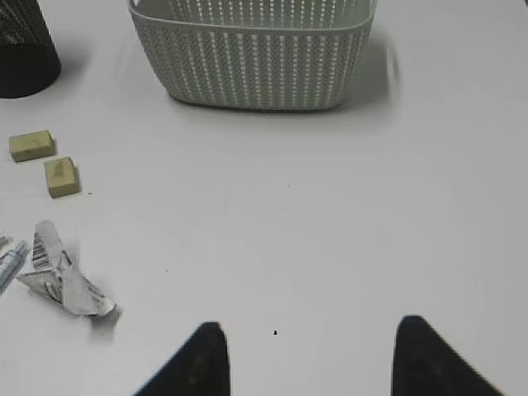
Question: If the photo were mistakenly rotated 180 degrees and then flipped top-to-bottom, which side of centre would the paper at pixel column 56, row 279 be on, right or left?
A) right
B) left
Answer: A

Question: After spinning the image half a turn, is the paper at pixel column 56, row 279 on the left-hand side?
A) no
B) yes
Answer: A

